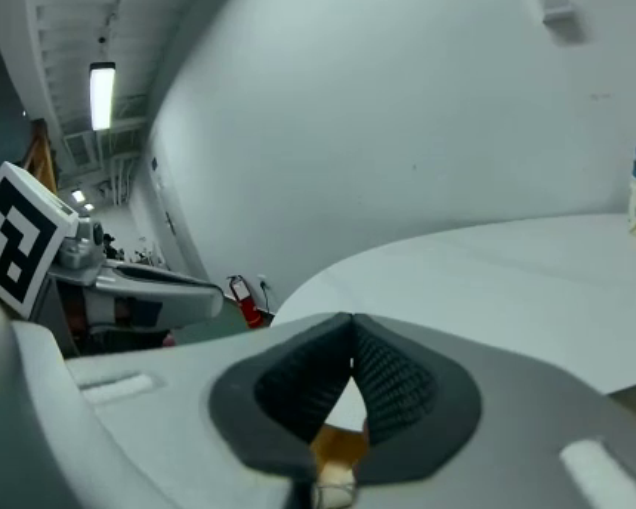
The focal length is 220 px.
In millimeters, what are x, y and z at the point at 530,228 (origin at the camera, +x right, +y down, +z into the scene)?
(571, -41, 448)

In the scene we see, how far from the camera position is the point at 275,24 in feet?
2.21

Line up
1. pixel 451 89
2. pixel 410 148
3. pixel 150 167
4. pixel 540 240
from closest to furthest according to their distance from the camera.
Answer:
pixel 540 240, pixel 451 89, pixel 410 148, pixel 150 167

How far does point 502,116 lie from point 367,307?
62.1 cm

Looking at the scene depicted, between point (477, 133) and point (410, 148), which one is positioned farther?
point (410, 148)

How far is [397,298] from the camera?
0.46 metres

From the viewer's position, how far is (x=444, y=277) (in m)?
0.46

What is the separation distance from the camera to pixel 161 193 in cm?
269.6

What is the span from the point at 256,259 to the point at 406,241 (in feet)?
3.78

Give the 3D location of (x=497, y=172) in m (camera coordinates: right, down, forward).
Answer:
(0.516, -0.217, 0.488)

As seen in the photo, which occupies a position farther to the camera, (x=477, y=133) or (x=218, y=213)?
(x=218, y=213)

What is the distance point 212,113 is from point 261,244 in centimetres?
93.0

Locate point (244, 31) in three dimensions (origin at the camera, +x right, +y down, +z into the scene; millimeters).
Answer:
(-436, -1104, 792)

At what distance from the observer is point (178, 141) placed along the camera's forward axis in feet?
5.79

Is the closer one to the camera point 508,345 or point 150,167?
point 508,345

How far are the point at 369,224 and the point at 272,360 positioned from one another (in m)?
0.83

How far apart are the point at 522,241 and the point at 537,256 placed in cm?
8.2

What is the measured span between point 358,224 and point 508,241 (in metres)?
0.55

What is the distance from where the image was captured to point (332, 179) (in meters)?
0.88

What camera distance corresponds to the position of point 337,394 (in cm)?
10.9

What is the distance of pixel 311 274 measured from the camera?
4.092 ft

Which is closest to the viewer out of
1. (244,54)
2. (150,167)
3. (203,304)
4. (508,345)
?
(203,304)

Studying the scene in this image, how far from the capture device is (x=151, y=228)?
13.817 ft
